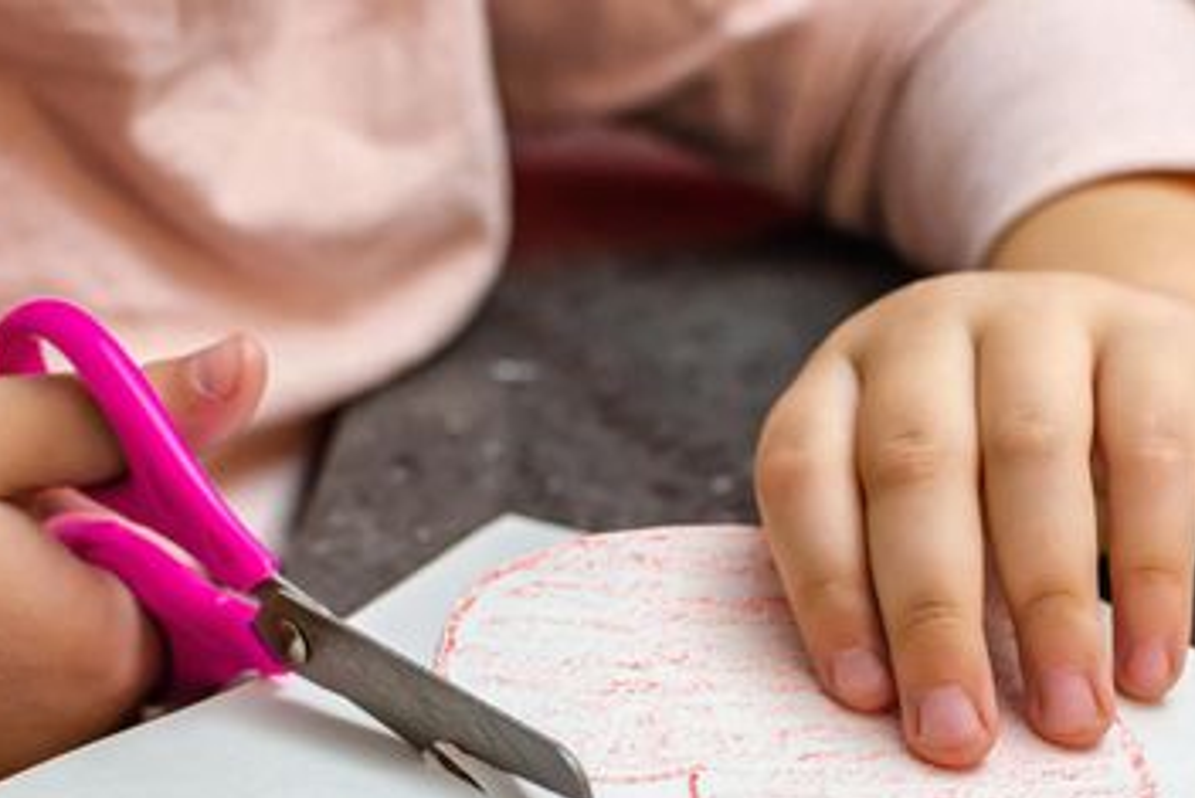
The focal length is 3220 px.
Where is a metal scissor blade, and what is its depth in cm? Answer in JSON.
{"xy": [409, 694], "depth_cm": 44.8}
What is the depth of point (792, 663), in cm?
47.5
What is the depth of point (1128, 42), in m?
0.648
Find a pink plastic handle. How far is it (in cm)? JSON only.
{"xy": [137, 436], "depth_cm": 47.4}
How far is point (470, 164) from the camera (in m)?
0.640
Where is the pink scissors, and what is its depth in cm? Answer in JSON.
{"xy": [239, 572], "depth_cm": 47.1}
